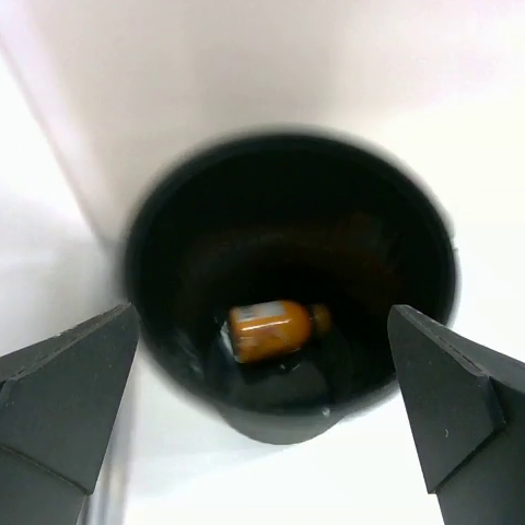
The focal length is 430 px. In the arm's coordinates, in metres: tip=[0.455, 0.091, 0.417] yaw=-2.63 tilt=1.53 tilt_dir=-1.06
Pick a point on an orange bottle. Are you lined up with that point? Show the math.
Orange bottle: pixel (272, 328)
Going straight down, the gripper lands at: (281, 498)
Gap right in the image: about -0.009 m
Gap up in the image: about 0.147 m
Image right, in the arm's axes = (cos(yaw), sin(yaw)) = (cos(-2.63), sin(-2.63)) = (-0.872, -0.490)
Image up, in the arm's axes = (-sin(yaw), cos(yaw)) = (0.490, -0.872)
Move = gap right * image right + gap up * image up = -0.009 * (-0.872, -0.490) + 0.147 * (0.490, -0.872) = (0.080, -0.124) m
New position = tip + move = (0.455, 0.091) + (0.080, -0.124) = (0.535, -0.033) m
Length of the move = sqrt(0.080^2 + (-0.124)^2) = 0.148 m
Lined up (within 0.02 m)? 0.148 >= 0.02, so no
